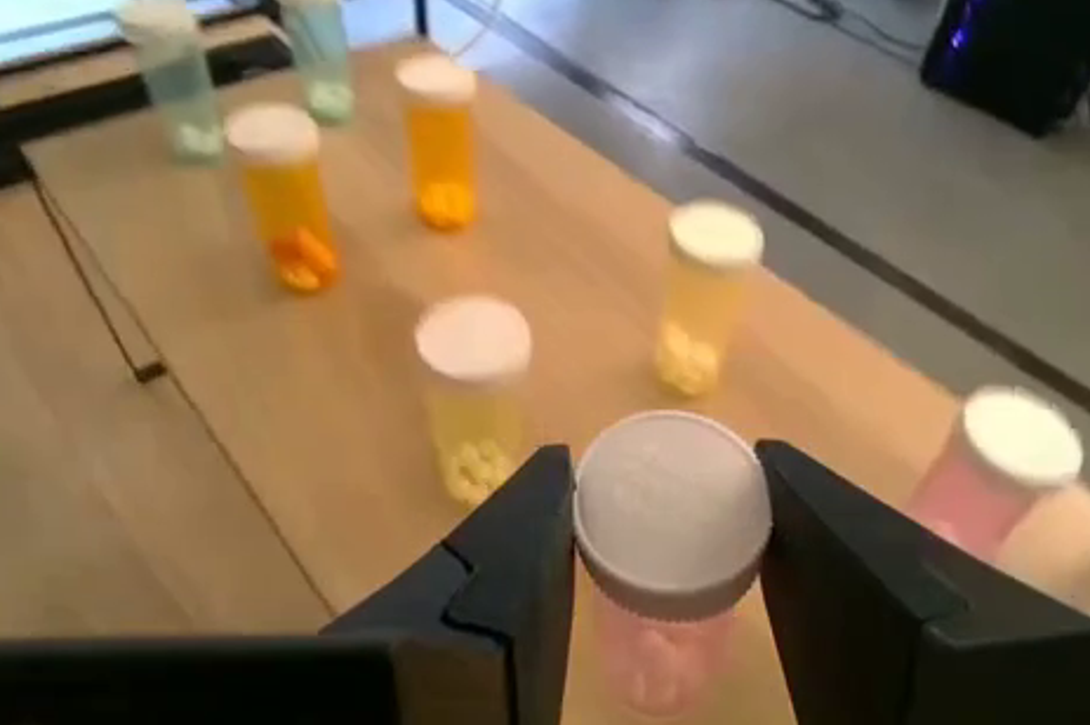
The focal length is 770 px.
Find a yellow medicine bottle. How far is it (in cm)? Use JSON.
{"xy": [269, 130], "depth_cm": 23.1}
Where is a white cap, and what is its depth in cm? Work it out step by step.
Position in the image: (672, 497)
Endpoints: (672, 413), (672, 620)
Apparent span = 620 - 413 = 207 px
Physical span ~ 2.6 cm
Depth = focal length * physical span / apparent span = 770 * 2.6 / 207 = 9.7 cm
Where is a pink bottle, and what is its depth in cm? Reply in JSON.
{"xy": [1013, 453], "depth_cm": 16.6}
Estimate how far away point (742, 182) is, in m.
2.115
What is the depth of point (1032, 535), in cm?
22.5
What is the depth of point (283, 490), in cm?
21.7
